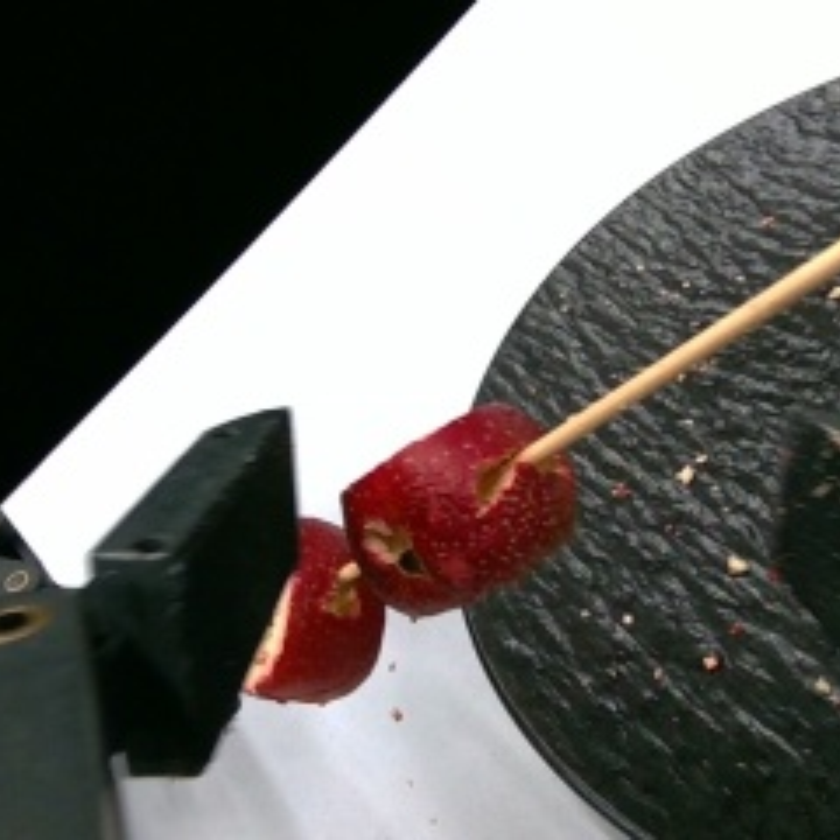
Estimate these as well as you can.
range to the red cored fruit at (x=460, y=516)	0.104 m
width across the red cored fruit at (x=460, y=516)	0.032 m
